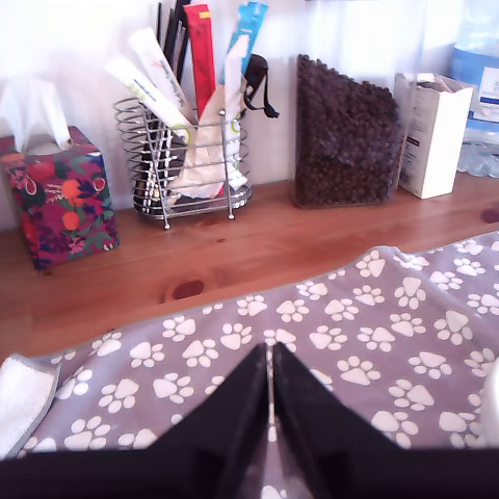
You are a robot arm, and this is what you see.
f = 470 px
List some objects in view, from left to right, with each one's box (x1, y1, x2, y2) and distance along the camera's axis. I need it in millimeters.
1. wire basket: [113, 98, 253, 230], 567 mm
2. red sachet: [184, 4, 215, 116], 484 mm
3. bag of brown pellets: [294, 0, 425, 208], 621 mm
4. white carton: [399, 74, 473, 199], 619 mm

